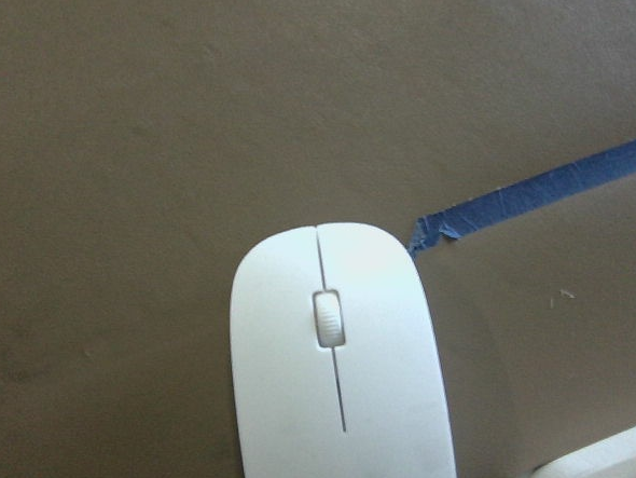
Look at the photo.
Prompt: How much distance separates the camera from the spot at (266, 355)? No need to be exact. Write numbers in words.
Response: thirteen centimetres

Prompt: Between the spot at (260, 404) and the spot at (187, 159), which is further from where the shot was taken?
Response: the spot at (187, 159)

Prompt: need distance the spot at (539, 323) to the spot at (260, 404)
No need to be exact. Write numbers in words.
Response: nine centimetres

